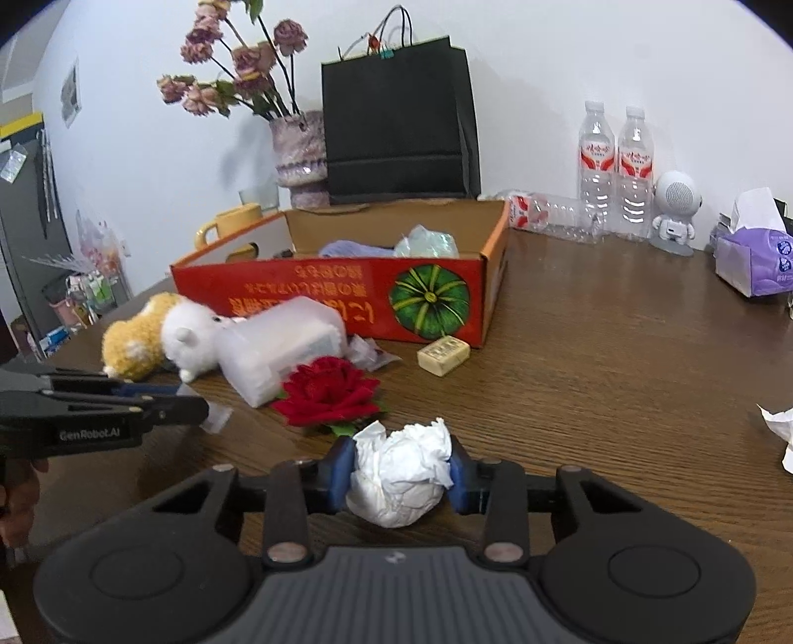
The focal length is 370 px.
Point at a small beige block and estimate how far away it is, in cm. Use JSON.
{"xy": [443, 354], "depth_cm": 25.0}
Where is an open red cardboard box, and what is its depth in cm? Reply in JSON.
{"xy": [347, 297], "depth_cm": 28.3}
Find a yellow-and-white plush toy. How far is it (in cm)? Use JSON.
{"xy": [154, 340], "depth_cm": 27.3}
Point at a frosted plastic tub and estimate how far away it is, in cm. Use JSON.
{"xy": [280, 349], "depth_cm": 23.3}
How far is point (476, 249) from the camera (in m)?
0.447
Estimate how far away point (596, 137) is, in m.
0.436
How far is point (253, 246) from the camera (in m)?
0.459
